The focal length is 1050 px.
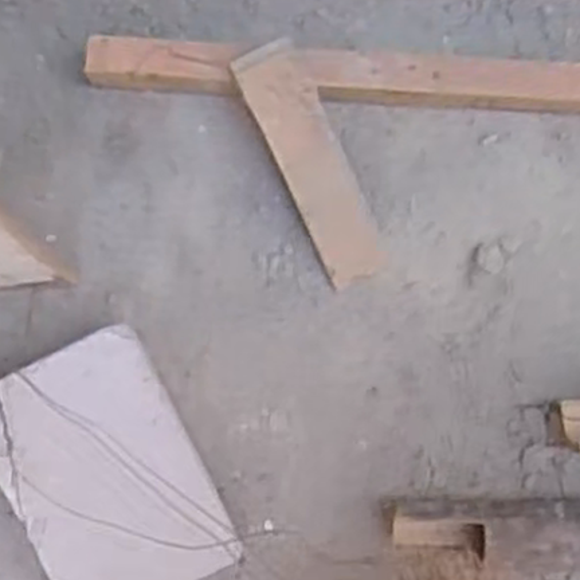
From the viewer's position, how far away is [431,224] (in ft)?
2.817

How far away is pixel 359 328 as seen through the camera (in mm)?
848

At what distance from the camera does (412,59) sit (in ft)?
2.723

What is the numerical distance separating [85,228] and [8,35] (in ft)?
0.542

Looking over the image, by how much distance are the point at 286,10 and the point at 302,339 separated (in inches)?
10.33

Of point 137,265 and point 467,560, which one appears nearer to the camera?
point 467,560

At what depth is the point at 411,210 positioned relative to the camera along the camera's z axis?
85.6 centimetres

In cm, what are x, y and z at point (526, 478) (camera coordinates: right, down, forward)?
(18.9, 15.1, 84.7)

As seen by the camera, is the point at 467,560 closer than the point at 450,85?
Yes

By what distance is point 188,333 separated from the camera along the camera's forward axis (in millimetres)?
836

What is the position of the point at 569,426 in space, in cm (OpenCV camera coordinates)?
(21.1, 10.3, 80.6)

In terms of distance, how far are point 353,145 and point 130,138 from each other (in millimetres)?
179

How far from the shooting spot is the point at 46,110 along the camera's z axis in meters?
0.842

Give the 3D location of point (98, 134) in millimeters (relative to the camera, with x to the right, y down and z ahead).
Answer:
(-154, -124, 849)

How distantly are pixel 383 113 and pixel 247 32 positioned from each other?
127 mm

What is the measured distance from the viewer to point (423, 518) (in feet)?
2.581

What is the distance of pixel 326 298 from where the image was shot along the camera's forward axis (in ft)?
2.770

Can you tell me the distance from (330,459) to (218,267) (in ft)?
0.586

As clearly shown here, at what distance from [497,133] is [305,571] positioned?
38.5cm

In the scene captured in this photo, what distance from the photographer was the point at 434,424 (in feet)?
2.791

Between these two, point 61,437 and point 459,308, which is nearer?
point 61,437
